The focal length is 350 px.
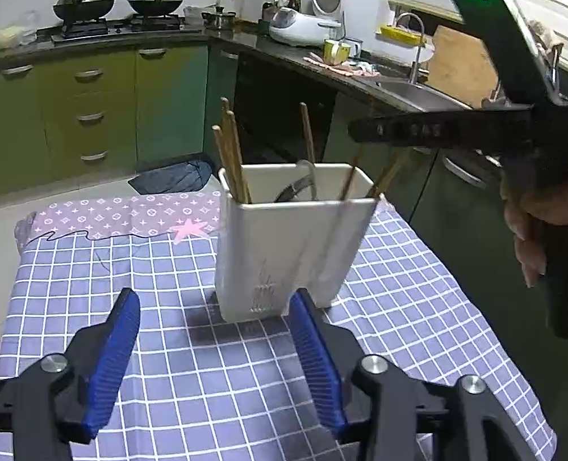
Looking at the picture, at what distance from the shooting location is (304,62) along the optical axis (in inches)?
46.03

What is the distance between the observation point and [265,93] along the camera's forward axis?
4.509 feet

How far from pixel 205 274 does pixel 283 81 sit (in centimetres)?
106.3

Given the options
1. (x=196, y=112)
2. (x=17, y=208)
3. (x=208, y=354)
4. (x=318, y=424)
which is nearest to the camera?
(x=318, y=424)

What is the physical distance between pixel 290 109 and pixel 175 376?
1162mm

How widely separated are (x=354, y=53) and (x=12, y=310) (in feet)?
5.299

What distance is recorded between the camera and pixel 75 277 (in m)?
0.360

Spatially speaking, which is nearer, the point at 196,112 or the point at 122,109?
the point at 122,109

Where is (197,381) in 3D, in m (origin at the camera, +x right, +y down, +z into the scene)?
(-0.076, 0.144, 0.301)

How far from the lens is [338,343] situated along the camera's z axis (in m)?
0.096

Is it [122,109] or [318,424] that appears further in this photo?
[122,109]

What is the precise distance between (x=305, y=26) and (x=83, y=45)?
1009 mm

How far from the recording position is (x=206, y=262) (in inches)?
16.85

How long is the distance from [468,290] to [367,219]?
0.738m

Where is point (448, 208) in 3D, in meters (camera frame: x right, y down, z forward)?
(0.456, -0.054, 0.885)

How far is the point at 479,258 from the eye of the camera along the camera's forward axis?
833 mm

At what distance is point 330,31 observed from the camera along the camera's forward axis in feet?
4.857

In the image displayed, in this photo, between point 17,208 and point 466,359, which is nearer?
point 466,359

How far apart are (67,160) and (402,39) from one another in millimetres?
1720

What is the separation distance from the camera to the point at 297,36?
1.414m

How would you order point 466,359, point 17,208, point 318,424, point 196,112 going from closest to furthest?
point 318,424, point 466,359, point 17,208, point 196,112

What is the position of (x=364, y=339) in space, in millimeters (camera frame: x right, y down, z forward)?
(94, 122, 376)

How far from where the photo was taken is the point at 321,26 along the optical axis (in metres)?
1.435
